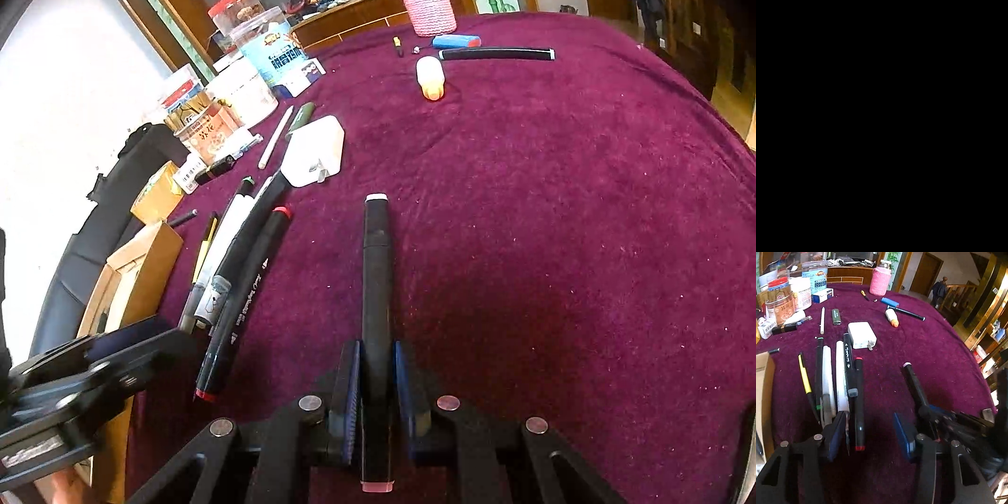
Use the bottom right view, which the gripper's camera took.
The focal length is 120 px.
<question>How much jaw opening does the white charger near (861, 335) require? Tell me briefly.</question>
<answer>Something like 0.049 meters.</answer>
<question>Work out how far the green lighter near (836, 316) is from the camera's viewpoint. Tell me briefly.</question>
<answer>Estimated at 0.262 meters.</answer>
